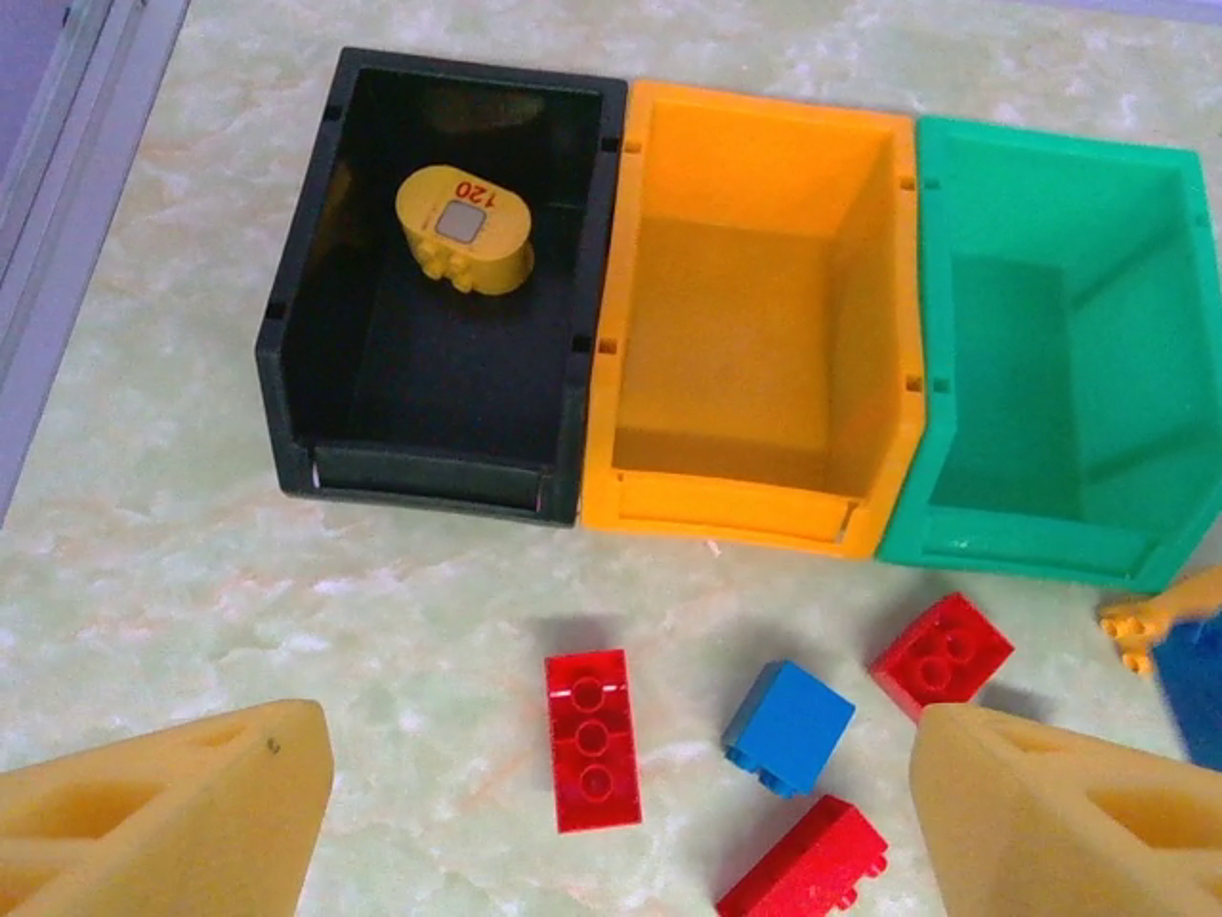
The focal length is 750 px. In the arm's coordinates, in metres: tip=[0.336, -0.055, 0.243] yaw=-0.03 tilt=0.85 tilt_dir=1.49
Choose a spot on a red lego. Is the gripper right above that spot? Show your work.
Red lego: pixel (589, 740)
Where the gripper would land: (587, 713)
Offset right in the picture ≈ 0.001 m
Offset up in the picture ≈ -0.009 m
Picture right, in the arm's axes = (cos(yaw), sin(yaw)) = (cos(-0.03), sin(-0.03)) = (1.000, -0.030)
Picture up, in the arm's axes = (-sin(yaw), cos(yaw)) = (0.030, 1.000)
Move = offset right × picture right + offset up × picture up = 0.001 × (1.000, -0.030) + (-0.009) × (0.030, 1.000) = (0.001, -0.009) m
New position = tip + move = (0.336, -0.055) + (0.001, -0.009) = (0.337, -0.064) m
Length of the move = √(0.001² + (-0.009)²) = 0.009 m
Lined up (within 0.02 m)? 0.009 < 0.02, so yes
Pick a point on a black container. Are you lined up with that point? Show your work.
Black container: pixel (306, 287)
Where the gripper would land: (587, 713)
Offset right in the picture ≈ -0.111 m
Offset up in the picture ≈ 0.150 m
Picture right, in the arm's axes = (cos(yaw), sin(yaw)) = (cos(-0.03), sin(-0.03)) = (1.000, -0.030)
Picture up, in the arm's axes = (-sin(yaw), cos(yaw)) = (0.030, 1.000)
Move = offset right × picture right + offset up × picture up = -0.111 × (1.000, -0.030) + 0.150 × (0.030, 1.000) = (-0.106, 0.153) m
New position = tip + move = (0.336, -0.055) + (-0.106, 0.153) = (0.230, 0.098) m
Length of the move = √((-0.106)² + 0.153²) = 0.186 m
Lined up (within 0.02 m)? 0.186 ≥ 0.02, so no
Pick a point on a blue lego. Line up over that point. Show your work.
Blue lego: pixel (787, 723)
Where the gripper would land: (587, 713)
Offset right in the picture ≈ 0.076 m
Offset up in the picture ≈ -0.002 m
Picture right, in the arm's axes = (cos(yaw), sin(yaw)) = (cos(-0.03), sin(-0.03)) = (1.000, -0.030)
Picture up, in the arm's axes = (-sin(yaw), cos(yaw)) = (0.030, 1.000)
Move = offset right × picture right + offset up × picture up = 0.076 × (1.000, -0.030) + (-0.002) × (0.030, 1.000) = (0.076, -0.004) m
New position = tip + move = (0.336, -0.055) + (0.076, -0.004) = (0.412, -0.059) m
Length of the move = √(0.076² + (-0.004)²) = 0.076 m
Already lined up (within 0.02 m)? 0.076 ≥ 0.02, so no
